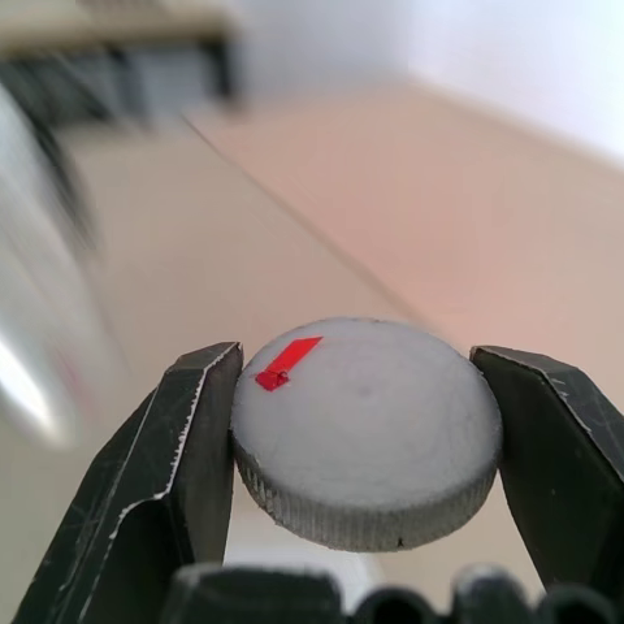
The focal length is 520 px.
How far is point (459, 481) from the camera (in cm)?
7.5
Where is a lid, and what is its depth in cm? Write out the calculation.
Location: (364, 427)
Edges: (232, 424), (500, 447)
Span in pixels = sqrt((500 - 232)^2 + (447 - 424)^2) = 269 px
True span ≈ 4.3 cm
Depth = focal length * true span / span in pixels = 520 * 4.3 / 269 = 8.3 cm
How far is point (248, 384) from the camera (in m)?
0.093
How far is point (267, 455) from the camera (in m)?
0.079
